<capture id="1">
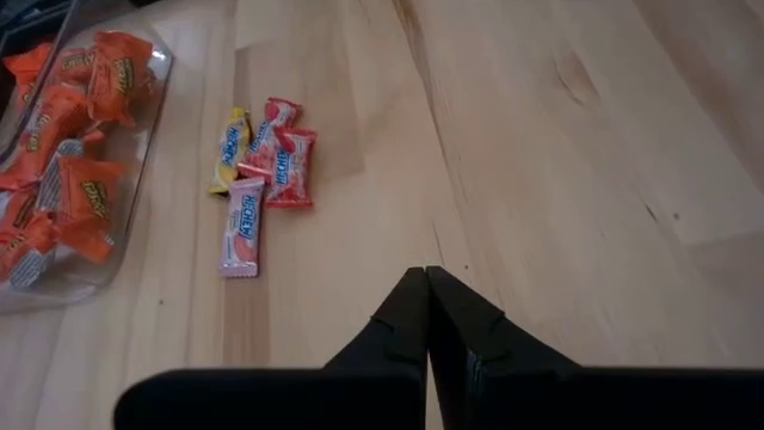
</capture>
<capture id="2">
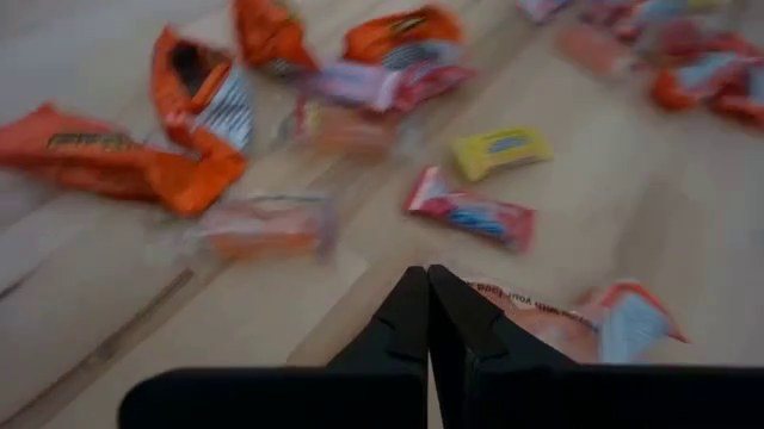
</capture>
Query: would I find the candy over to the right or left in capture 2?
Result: right
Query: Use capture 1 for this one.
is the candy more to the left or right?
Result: left
